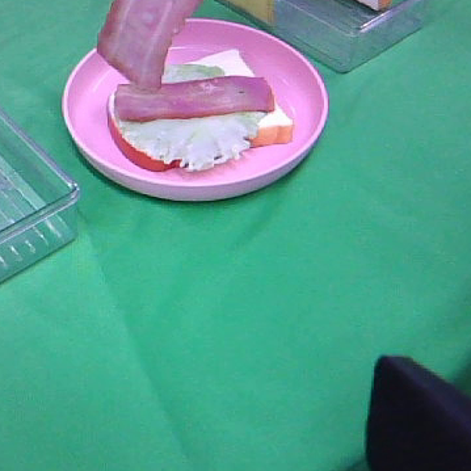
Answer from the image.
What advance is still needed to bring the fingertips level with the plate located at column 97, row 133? Roughly 41.9 cm ahead of the tips.
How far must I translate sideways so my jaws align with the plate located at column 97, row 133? My estimate is 4.4 cm to the left.
